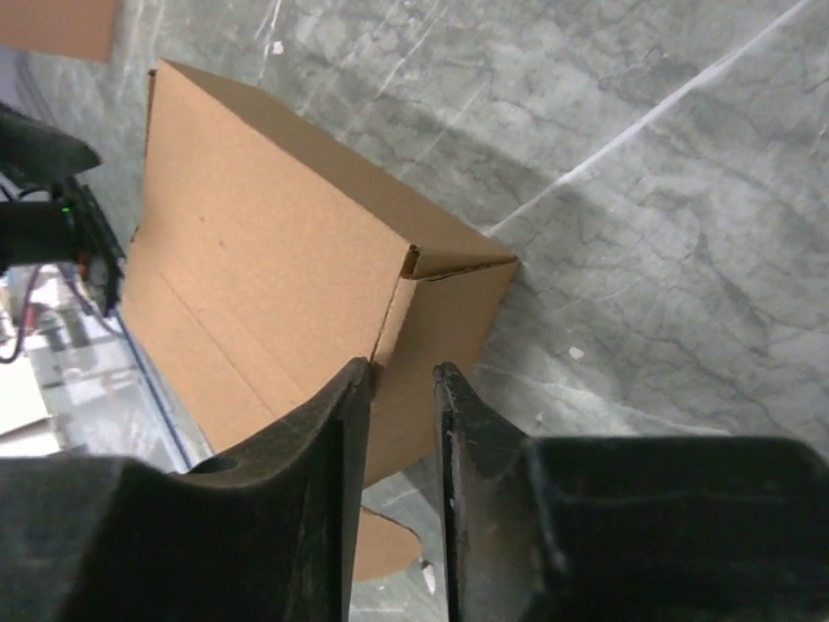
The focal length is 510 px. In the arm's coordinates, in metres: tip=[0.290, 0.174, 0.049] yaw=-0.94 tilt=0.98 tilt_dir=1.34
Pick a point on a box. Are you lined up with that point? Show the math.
Box: at (286, 259)
Where the gripper would land if lowered straight down: (413, 364)
Gap right in the picture ≈ -0.048 m
Gap up in the picture ≈ 0.028 m
Picture right, in the arm's axes = (cos(yaw), sin(yaw)) = (cos(-0.94), sin(-0.94)) = (0.590, -0.808)
Picture up, in the arm's axes = (-sin(yaw), cos(yaw)) = (0.808, 0.590)
Move = gap right × picture right + gap up × picture up = -0.048 × (0.590, -0.808) + 0.028 × (0.808, 0.590) = (-0.006, 0.055) m
New position = tip + move = (0.290, 0.174) + (-0.006, 0.055) = (0.284, 0.229) m
Length of the move = √((-0.006)² + 0.055²) = 0.055 m
Lined up (within 0.02 m)? 0.055 ≥ 0.02, so no
